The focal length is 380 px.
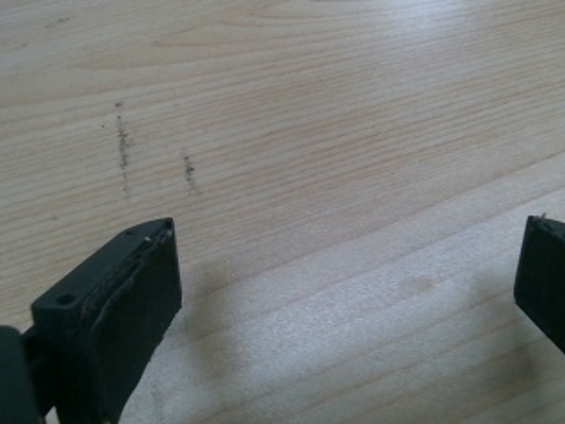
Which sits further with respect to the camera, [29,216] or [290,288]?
[29,216]

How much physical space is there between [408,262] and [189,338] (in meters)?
0.064

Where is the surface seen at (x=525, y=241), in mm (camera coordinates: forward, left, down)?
(82, -54, 6)

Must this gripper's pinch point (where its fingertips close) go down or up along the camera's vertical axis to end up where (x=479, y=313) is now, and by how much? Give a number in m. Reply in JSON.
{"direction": "down", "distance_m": 0.020}

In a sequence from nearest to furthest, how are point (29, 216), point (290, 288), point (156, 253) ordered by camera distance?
point (156, 253) → point (290, 288) → point (29, 216)

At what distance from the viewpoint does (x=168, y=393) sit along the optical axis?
0.101 meters

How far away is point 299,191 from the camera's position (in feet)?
0.396

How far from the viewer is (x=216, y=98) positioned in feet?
0.461

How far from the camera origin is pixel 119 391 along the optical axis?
69mm

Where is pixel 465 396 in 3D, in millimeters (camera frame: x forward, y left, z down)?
(91, -45, 46)

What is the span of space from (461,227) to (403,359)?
0.042 meters

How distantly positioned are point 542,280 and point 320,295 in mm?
54

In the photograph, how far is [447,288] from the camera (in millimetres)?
102

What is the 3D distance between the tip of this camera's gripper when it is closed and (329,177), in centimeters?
2.0

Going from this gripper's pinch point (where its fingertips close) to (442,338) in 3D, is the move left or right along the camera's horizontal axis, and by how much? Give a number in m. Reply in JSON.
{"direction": "right", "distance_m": 0.025}

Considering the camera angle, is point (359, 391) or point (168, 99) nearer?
point (359, 391)

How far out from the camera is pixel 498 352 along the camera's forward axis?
0.094 m

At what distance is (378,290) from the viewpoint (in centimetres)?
10.5

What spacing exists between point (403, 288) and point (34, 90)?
153 mm

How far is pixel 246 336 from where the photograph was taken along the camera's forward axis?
10.4cm

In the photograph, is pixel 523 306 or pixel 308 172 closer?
pixel 523 306

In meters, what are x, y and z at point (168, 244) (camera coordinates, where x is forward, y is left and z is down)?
(0.087, 0.025, 0.007)

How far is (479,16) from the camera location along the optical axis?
0.143 m

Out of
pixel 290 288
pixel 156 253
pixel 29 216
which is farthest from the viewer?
pixel 29 216

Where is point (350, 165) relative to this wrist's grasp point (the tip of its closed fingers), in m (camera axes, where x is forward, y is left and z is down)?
(0.010, -0.005, -0.023)

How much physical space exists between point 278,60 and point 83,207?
8.5cm

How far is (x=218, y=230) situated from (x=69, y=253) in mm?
46
